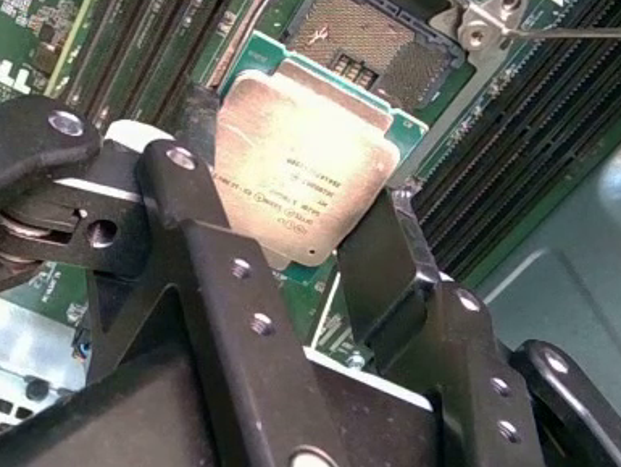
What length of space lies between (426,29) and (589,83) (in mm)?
56

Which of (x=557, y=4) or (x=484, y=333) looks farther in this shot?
(x=557, y=4)

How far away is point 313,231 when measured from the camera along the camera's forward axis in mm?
154

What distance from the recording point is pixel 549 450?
11.1cm

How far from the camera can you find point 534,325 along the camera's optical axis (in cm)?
22.4

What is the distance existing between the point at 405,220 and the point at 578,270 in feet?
0.33

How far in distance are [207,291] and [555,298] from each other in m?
0.17

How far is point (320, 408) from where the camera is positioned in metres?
0.07

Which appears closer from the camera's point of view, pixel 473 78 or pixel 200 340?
pixel 200 340

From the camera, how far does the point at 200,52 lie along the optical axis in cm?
19.1

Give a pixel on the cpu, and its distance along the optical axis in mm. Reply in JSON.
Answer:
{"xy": [299, 164], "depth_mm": 143}

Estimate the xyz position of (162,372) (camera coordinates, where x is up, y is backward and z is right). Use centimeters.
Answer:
(-1.5, -7.0, -1.7)

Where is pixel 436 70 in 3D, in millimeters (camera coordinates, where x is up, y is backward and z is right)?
(50, -200, 38)

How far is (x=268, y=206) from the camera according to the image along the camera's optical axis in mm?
149

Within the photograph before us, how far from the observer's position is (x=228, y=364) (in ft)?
0.22

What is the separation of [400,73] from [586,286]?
0.09 metres

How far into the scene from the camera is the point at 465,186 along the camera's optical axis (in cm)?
22.5

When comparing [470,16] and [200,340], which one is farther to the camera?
[470,16]
